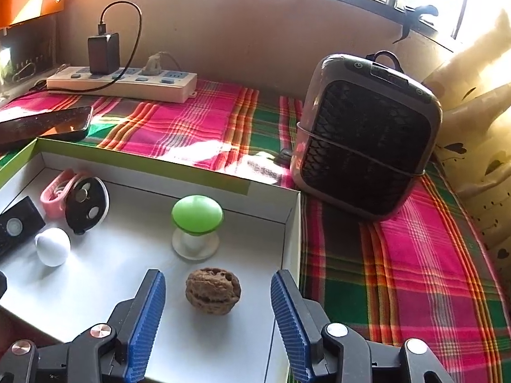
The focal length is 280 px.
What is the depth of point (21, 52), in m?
0.402
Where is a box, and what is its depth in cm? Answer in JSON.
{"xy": [231, 357], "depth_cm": 14.1}
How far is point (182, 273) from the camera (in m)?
0.178
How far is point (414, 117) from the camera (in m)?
0.161
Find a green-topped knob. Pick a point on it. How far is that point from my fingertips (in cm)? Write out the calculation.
Where the fingertips would meet: pixel (217, 283), depth ≈ 12.9 cm
Green-topped knob: pixel (196, 214), depth ≈ 17.4 cm
Forward = object depth - fingertip depth = 17.4 - 12.9 = 4.5 cm
Right of the fingertips ≈ -1.3 cm
Down from the fingertips ≈ -3.2 cm
Straight-line distance = √(forward² + right² + down²) = √(4.5² + (-1.3)² + (-3.2)²) = 5.7 cm
